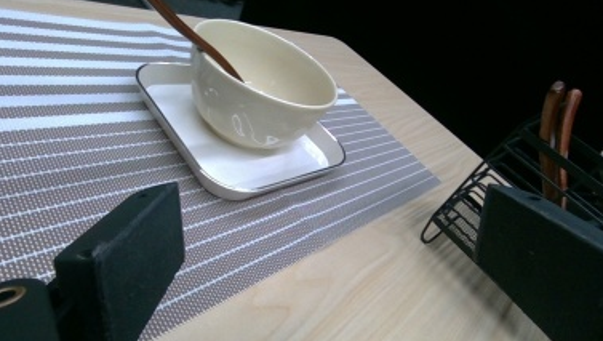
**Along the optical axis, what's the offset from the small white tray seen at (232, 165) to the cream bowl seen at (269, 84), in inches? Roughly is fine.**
Around 2 inches deeper.

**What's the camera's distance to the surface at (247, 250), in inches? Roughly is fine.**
Depth: 9 inches.

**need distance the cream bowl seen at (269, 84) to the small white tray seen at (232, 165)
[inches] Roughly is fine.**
4 inches or so.

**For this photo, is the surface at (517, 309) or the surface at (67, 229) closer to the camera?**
The surface at (67, 229) sits closer.

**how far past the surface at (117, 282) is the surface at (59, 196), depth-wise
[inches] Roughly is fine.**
Roughly 5 inches farther from the camera.

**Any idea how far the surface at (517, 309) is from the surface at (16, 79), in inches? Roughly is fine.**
Somewhere around 17 inches.

